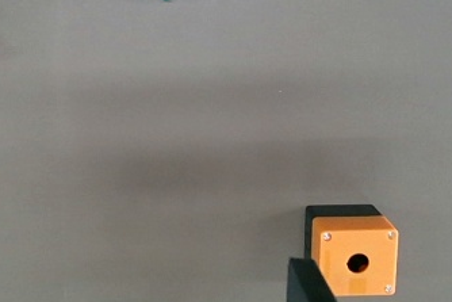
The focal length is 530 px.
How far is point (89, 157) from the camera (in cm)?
56.4
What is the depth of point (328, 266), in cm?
51.8
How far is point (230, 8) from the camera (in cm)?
53.5
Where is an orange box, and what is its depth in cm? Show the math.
Pixel: (353, 248)
Opposite edges: (310, 255), (397, 255)
Size in pixels = 397 - 310 = 87 px
Real size: about 8.4 cm
Distance = focal length * real size / size in pixels = 530 * 8.4 / 87 = 51.2 cm
